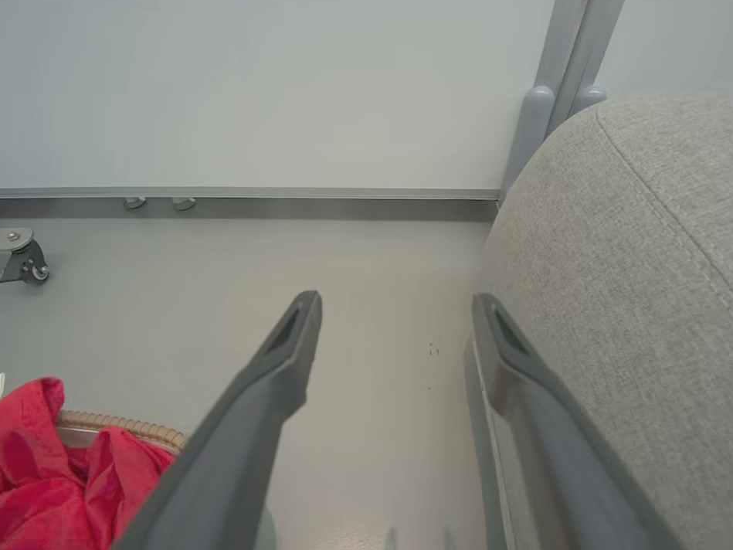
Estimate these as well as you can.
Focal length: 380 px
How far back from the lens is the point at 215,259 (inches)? 24.1 in
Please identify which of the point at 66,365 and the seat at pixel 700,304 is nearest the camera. The seat at pixel 700,304
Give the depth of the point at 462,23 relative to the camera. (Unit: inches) 16.8 in
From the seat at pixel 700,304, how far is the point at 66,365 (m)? 0.630 m
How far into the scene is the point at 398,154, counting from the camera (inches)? 21.7 in
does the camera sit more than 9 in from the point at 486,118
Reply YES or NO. YES
